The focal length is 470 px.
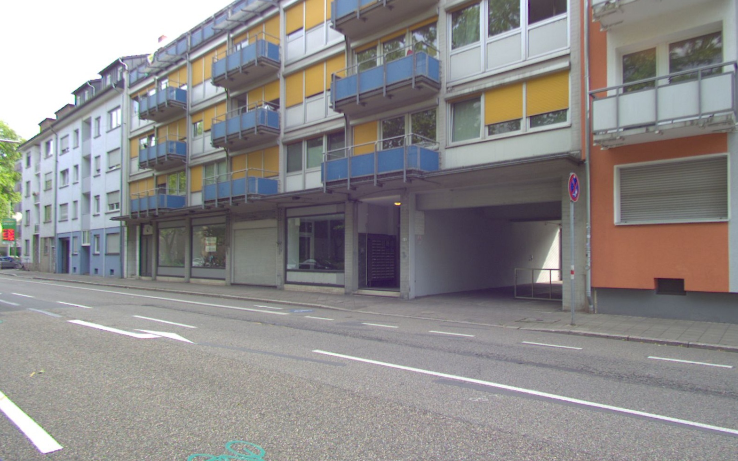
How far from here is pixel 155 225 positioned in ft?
90.6

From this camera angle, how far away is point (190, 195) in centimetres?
2506

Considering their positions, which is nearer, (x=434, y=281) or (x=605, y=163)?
(x=605, y=163)

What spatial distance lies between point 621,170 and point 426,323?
5765 mm

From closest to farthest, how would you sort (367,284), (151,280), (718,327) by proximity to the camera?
(718,327), (367,284), (151,280)

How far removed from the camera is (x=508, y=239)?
67.5 feet

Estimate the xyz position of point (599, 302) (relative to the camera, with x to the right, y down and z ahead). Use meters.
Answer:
(5.53, 1.68, 11.13)

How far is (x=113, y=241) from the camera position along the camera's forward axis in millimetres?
32101

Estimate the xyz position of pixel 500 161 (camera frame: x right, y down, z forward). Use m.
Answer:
(3.36, -1.72, 12.04)

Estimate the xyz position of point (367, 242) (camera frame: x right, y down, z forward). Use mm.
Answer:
(-70, 448, 17263)

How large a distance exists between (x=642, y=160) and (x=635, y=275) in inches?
99.5

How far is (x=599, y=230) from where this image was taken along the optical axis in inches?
436

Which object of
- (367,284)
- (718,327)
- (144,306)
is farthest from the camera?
(367,284)

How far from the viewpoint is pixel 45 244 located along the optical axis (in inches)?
1711

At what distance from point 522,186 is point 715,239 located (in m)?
4.79

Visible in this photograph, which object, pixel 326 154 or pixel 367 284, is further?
pixel 367 284

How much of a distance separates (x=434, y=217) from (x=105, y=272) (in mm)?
26327

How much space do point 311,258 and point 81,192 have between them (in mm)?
22317

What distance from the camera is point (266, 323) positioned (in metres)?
10.9

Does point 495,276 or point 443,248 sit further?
point 495,276

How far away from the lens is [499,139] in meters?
13.1

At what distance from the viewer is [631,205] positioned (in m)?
10.9

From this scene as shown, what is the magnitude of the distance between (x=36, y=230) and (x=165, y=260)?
26701 millimetres
